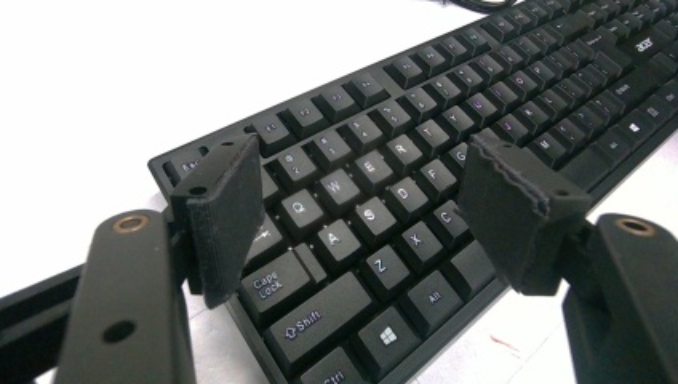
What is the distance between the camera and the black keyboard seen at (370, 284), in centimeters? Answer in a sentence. The black keyboard seen at (370, 284) sits 13.3 centimeters from the camera.
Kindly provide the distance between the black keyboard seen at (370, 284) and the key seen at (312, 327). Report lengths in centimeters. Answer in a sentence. The real-world distance between the black keyboard seen at (370, 284) and the key seen at (312, 327) is approximately 2.8 centimeters.
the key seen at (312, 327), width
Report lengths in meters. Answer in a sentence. The key seen at (312, 327) is approximately 0.018 meters in width.
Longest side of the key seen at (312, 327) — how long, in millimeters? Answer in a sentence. The estimated length of the key seen at (312, 327) is 38 millimeters.
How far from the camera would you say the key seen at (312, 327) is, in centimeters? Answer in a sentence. The key seen at (312, 327) has a depth from the camera of 11.9 centimeters.
